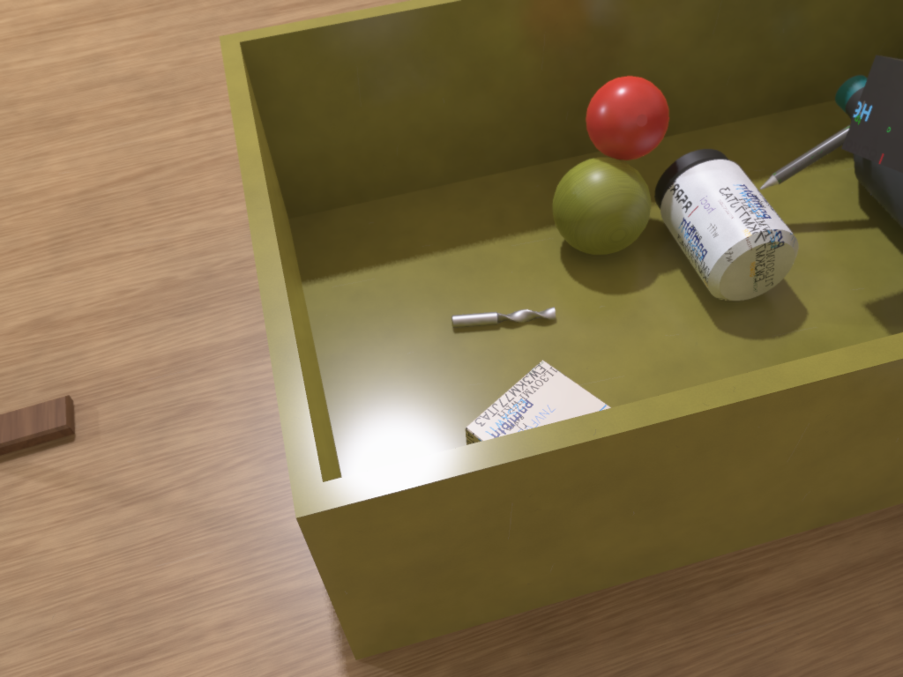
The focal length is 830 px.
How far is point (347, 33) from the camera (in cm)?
60.3
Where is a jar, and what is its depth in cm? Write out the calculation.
Position in the image: (725, 226)
Edges: (672, 163), (771, 287)
Size in pixels = √((771 − 672)² + (287 − 163)²) = 159 px
Real size ≈ 12.1 cm
Distance from the camera = focal length × real size / size in pixels = 830 × 12.1 / 159 = 63.2 cm
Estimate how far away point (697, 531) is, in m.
0.462
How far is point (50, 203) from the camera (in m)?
0.752
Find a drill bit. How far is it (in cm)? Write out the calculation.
Position in the image: (499, 317)
Edges: (451, 321), (554, 313)
Size in pixels = √((554 − 451)² + (321 − 313)²) = 103 px
Real size ≈ 7.7 cm
Distance from the camera = focal length × real size / size in pixels = 830 × 7.7 / 103 = 62.0 cm
